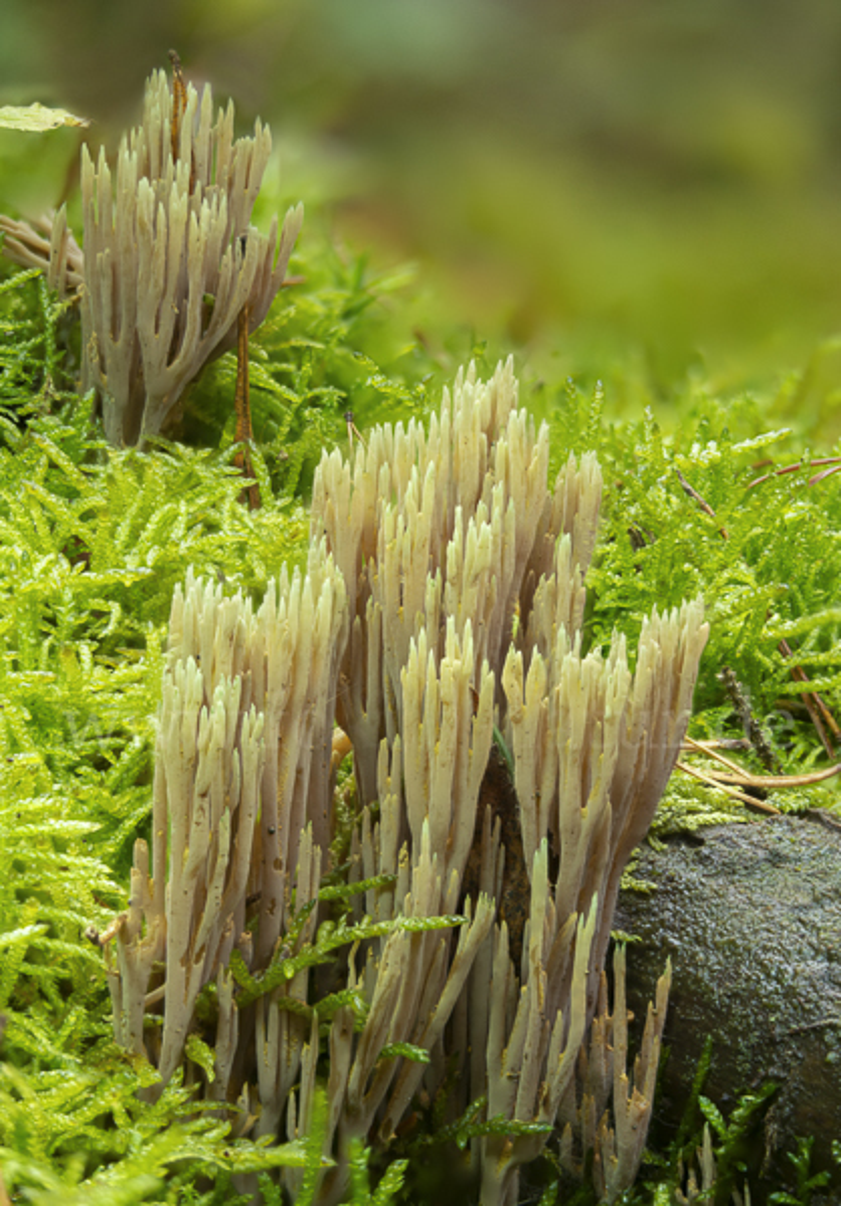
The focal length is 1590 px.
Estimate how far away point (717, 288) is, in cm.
20.6
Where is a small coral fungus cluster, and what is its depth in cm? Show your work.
Pixel: (427, 817)
Edges: (337, 1196), (469, 370)
Span in the image = sqrt((469 - 337)^2 + (1196 - 370)^2) = 836 px
True span ≈ 8.0 cm
Depth = focal length * true span / span in the image = 1590 * 8.0 / 836 = 15.2 cm
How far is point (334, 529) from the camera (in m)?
0.161
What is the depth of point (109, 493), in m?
0.223
